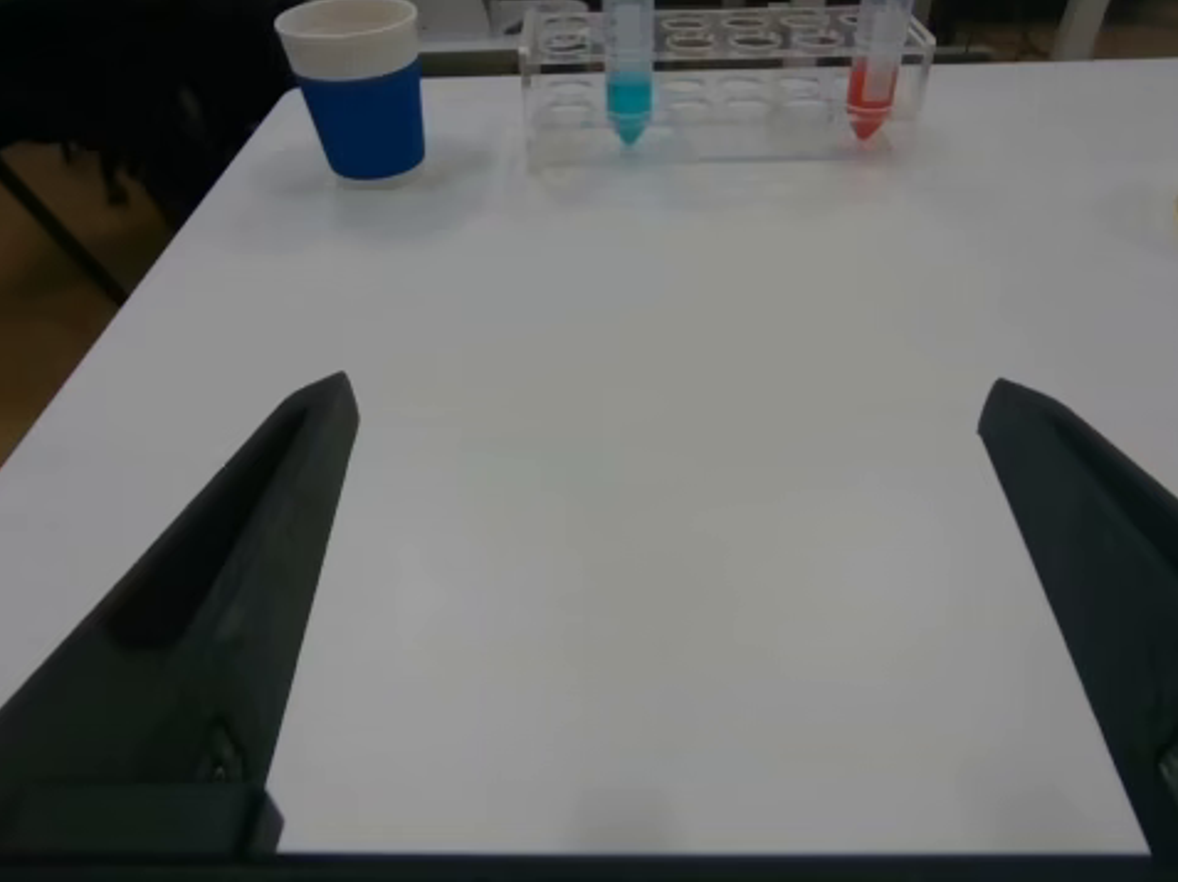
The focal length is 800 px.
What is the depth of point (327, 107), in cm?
44.5
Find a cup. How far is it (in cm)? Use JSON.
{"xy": [349, 87], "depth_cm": 43.5}
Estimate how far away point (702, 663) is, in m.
0.249
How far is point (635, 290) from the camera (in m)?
0.398
